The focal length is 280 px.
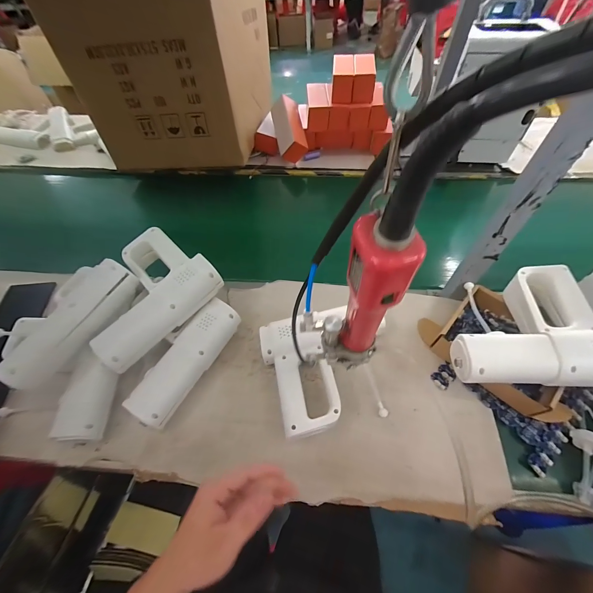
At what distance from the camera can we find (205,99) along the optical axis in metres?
0.67

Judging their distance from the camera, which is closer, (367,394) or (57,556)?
(367,394)

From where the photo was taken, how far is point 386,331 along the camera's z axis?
20.12 inches

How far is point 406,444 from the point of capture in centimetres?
42.8

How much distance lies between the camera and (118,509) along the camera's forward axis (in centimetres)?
87.0

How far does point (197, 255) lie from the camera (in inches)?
18.78

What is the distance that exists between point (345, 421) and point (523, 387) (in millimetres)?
267

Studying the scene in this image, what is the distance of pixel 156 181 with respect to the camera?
2.864 ft

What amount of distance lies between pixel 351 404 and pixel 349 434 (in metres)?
0.04

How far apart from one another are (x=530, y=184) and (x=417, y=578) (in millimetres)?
1105

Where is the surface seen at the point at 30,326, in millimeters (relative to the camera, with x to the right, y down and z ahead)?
(-442, 49, 466)

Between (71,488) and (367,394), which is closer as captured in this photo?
(367,394)

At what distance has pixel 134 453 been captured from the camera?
1.365ft

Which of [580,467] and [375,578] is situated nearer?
[580,467]

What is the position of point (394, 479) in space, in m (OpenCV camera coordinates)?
(0.143, 0.266, 0.409)

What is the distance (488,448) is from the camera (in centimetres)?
40.0

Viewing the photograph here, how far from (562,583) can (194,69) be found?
130.6 cm

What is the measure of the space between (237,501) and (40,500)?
0.65m

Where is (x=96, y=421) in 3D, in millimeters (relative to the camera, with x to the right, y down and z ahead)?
(-286, 178, 401)

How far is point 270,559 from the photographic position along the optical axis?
45.7cm

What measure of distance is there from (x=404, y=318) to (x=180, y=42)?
2.430ft

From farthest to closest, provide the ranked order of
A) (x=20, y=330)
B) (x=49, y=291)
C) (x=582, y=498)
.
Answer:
(x=49, y=291) → (x=20, y=330) → (x=582, y=498)

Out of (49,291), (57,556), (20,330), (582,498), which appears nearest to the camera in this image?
(582,498)
